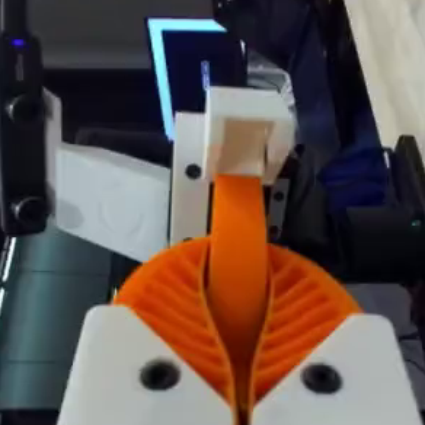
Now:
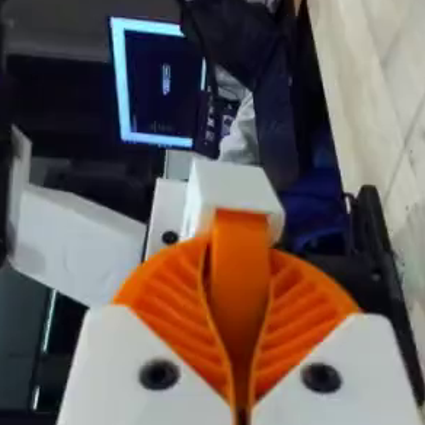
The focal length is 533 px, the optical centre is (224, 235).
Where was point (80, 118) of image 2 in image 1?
[127, 126]
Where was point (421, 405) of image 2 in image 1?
out of view
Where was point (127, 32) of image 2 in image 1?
[165, 32]
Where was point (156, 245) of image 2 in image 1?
[180, 180]
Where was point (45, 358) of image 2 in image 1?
hidden
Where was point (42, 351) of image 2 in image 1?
hidden
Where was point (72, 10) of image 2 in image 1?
[112, 22]
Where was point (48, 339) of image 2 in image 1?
hidden
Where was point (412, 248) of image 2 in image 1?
out of view
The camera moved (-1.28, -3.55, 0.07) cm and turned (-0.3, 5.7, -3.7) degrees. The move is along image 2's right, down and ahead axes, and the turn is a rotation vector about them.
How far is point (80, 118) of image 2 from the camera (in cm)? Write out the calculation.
Same point in image 1: (127, 126)
Lens distortion: small
Corrected for the turn = (127, 126) rotated by (0.3, -5.7, 3.7) degrees = (79, 113)
Shift in y = 113 - 118 = -5 px, too small to triangulate
Estimated depth ≈ 366.5 cm
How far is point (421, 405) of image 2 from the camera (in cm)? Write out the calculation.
Same point in image 1: out of view, so can't triangulate
Estimated depth ≈ 35.9 cm
